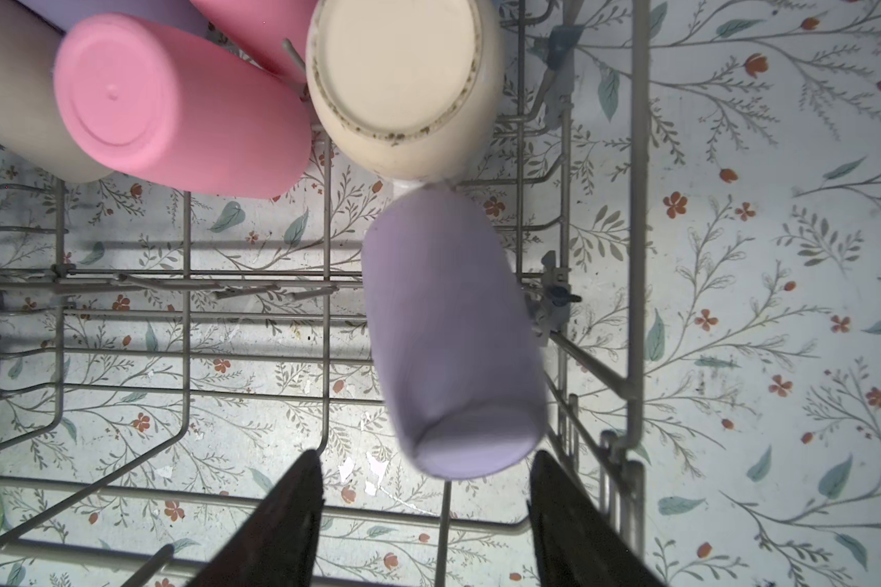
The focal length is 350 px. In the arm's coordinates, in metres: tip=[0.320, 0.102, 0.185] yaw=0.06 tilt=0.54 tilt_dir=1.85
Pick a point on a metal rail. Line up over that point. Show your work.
Metal rail: pixel (62, 279)
Going straight down, the gripper lands at: (429, 442)
Gap right in the picture ≈ -0.293 m
Gap up in the picture ≈ 0.053 m
Picture right, in the arm's axes = (cos(yaw), sin(yaw)) = (cos(0.06), sin(0.06)) = (0.998, 0.060)
Picture up, in the arm's axes = (-sin(yaw), cos(yaw)) = (-0.060, 0.998)
Move = gap right × picture right + gap up × picture up = -0.293 × (0.998, 0.060) + 0.053 × (-0.060, 0.998) = (-0.296, 0.035) m
Target = tip + move = (0.320, 0.102) + (-0.296, 0.035) = (0.024, 0.137) m
Length of the move = √((-0.296)² + 0.035²) = 0.298 m
Lined up before moving (within 0.02 m)? 0.298 ≥ 0.02, so no
